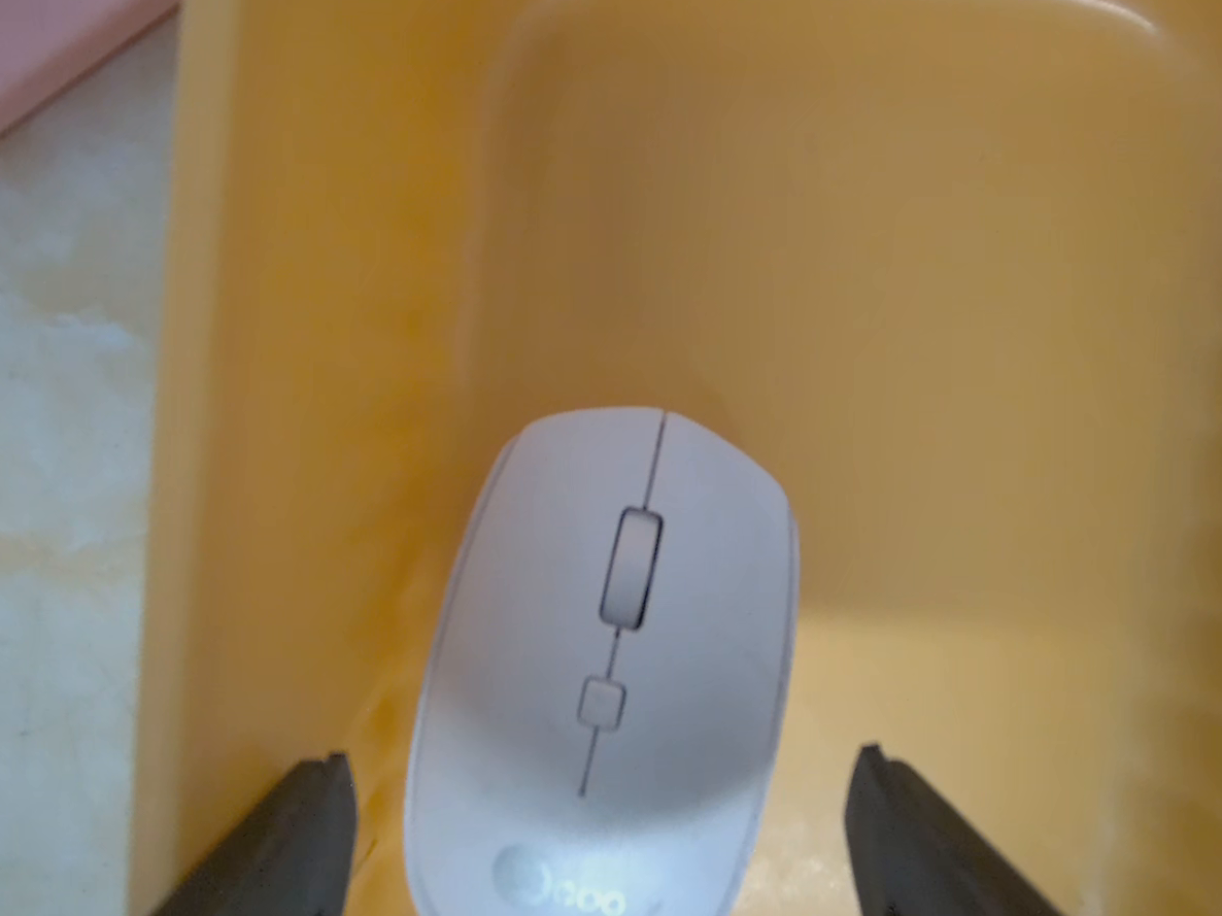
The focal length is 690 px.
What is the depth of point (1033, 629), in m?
0.123
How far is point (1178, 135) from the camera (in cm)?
11.9
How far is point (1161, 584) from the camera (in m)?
0.122
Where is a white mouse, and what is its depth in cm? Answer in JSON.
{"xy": [607, 677], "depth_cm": 10.3}
